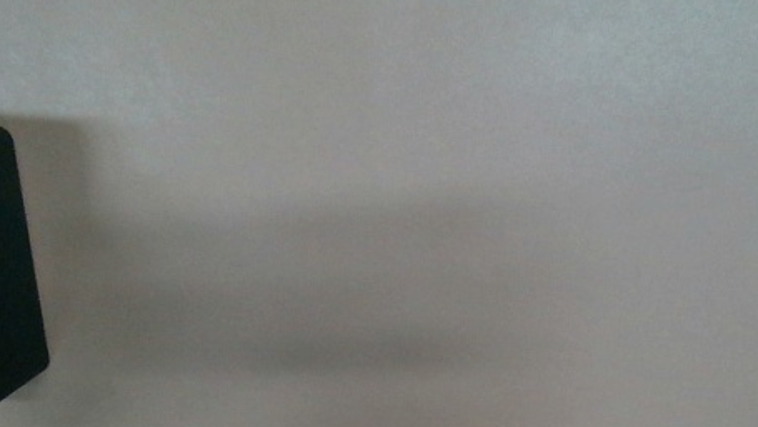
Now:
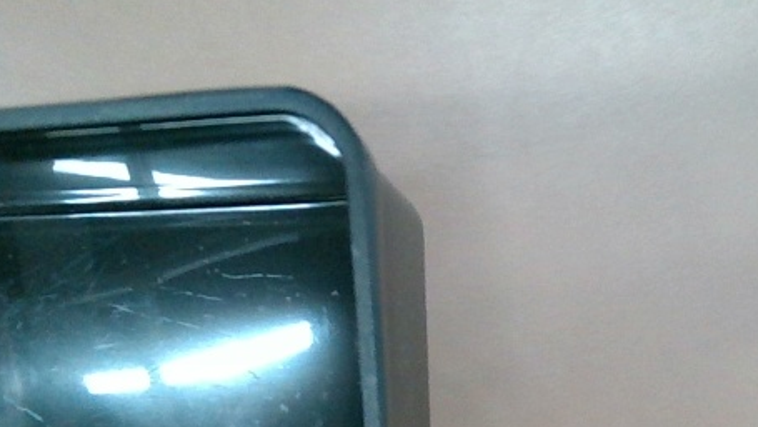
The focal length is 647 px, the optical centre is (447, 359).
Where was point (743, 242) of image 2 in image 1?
[535, 191]
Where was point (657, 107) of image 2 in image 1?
[483, 97]
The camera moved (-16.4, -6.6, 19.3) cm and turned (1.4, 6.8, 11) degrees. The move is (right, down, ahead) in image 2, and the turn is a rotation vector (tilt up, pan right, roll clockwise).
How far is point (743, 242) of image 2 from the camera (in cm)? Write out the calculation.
Match in image 1: (535, 191)
Lens distortion: small
With the camera's turn undone = (535, 191) rotated by (-1.4, -6.8, -11) degrees = (426, 202)
Shift in x = 426 - 743 = -317 px
Pixels from centre = 426 - 447 = -21 px
Depth = (focal length * move right - pixels from centre * move ahead) / shift = (647 * (-16.4) - (-21) * 19.3) / (-317) = (-10610.8 - (-405.3)) / (-317) = -10205.5 / (-317) = 32.2 cm
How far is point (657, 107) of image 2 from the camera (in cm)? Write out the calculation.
Match in image 1: (483, 97)
Lens distortion: small
With the camera's turn undone = (483, 97) rotated by (-1.4, -6.8, -11) degrees = (358, 119)
Shift in x = 358 - 657 = -299 px
Pixels from centre = 358 - 447 = -89 px
Depth = (focal length * move right - pixels from centre * move ahead) / shift = (647 * (-16.4) - (-89) * 19.3) / (-299) = (-10610.8 - (-1717.7)) / (-299) = -8893.1 / (-299) = 29.7 cm
